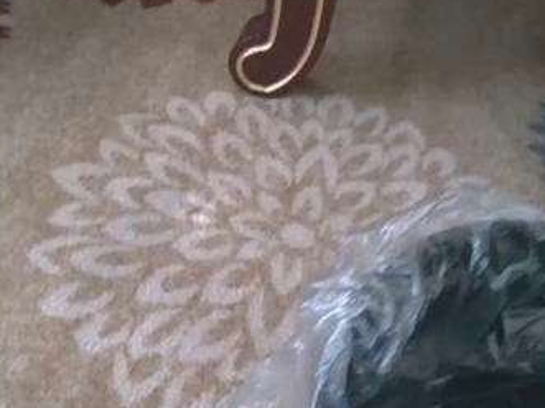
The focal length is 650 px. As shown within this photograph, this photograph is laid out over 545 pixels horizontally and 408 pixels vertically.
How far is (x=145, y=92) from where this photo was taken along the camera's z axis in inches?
27.27

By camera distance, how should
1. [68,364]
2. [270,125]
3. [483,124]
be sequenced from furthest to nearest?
[483,124] > [270,125] > [68,364]

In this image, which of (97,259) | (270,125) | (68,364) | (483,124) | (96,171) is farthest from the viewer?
(483,124)

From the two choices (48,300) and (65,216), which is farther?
(65,216)

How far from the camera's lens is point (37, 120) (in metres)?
0.638

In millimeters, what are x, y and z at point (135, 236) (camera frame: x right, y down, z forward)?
(-118, 28, 557)

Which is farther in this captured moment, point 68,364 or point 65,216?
point 65,216

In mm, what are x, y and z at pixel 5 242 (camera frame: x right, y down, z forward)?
(-221, 32, 530)

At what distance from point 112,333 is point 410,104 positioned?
43.7cm

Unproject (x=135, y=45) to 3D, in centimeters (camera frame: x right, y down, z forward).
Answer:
(-15.5, -17.7, 74.9)

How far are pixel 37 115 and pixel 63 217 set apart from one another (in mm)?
138

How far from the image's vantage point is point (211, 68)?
29.13 inches

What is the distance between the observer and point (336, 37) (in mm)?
829

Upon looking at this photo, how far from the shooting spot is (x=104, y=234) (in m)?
0.553

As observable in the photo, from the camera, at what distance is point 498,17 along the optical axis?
3.031ft

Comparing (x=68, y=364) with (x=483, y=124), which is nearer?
(x=68, y=364)

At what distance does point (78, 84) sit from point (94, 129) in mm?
73

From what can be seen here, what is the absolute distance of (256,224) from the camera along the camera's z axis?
58.8 centimetres

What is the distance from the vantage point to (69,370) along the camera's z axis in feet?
1.504

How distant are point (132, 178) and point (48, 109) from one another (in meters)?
0.126

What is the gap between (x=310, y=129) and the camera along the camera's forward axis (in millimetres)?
694

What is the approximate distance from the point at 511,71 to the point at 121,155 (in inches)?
19.74

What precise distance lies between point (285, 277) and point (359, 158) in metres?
0.181
